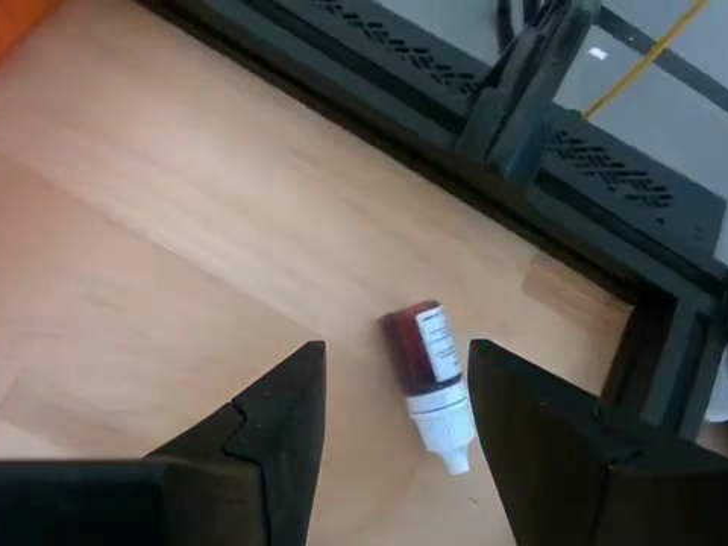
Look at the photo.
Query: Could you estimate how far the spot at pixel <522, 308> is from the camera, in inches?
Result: approximately 6.2 inches
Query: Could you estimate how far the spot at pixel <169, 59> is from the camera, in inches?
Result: approximately 5.9 inches
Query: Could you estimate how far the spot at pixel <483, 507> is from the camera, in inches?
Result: approximately 5.6 inches
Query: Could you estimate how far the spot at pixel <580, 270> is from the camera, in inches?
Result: approximately 6.5 inches
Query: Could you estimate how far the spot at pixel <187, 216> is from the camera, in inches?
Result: approximately 5.6 inches
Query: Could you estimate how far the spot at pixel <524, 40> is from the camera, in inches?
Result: approximately 5.6 inches
